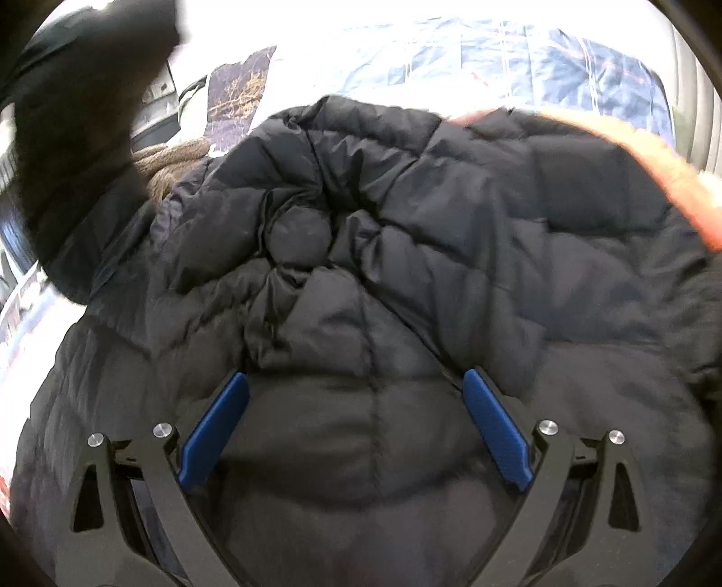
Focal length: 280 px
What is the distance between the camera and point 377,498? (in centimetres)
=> Roughly 7.3 cm.
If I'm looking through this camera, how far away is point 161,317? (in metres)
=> Around 0.138 m.
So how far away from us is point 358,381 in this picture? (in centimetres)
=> 10.9 cm or so.
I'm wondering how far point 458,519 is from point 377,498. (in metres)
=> It's about 0.028 m.
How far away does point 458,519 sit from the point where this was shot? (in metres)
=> 0.061 m.
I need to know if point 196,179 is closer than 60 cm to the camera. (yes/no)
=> Yes
